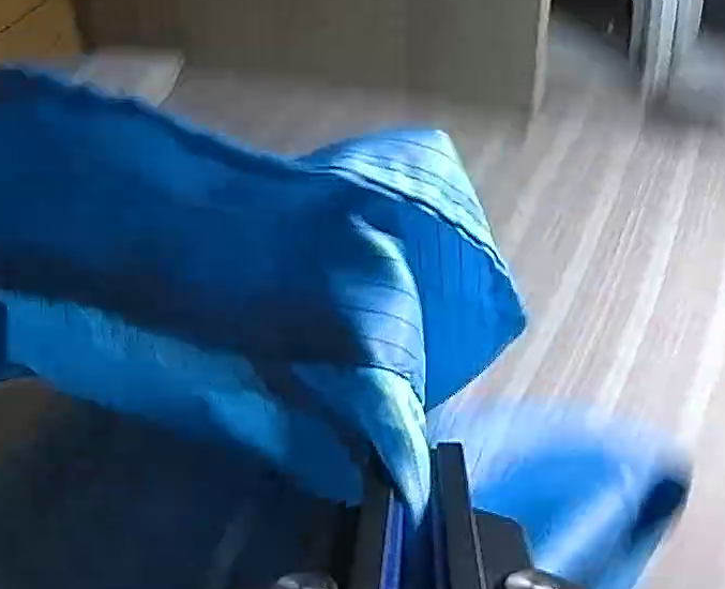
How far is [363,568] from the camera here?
0.085 meters

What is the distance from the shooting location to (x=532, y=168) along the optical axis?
0.414m

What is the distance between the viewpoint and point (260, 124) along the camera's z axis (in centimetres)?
47.8

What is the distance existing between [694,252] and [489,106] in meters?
0.183

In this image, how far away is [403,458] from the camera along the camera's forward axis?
107 millimetres

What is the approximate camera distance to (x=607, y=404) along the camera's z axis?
302 mm

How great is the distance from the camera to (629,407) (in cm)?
29.8

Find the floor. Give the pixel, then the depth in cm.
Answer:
[683,259], 35.1 cm

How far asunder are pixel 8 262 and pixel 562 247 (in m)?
0.308

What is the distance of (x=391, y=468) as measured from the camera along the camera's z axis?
0.108m

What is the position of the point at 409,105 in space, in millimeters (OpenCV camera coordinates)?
(33, -138, 470)

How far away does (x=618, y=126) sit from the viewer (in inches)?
16.99

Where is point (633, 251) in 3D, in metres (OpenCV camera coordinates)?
(0.156, -0.025, 0.360)

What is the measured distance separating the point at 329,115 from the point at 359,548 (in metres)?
0.421
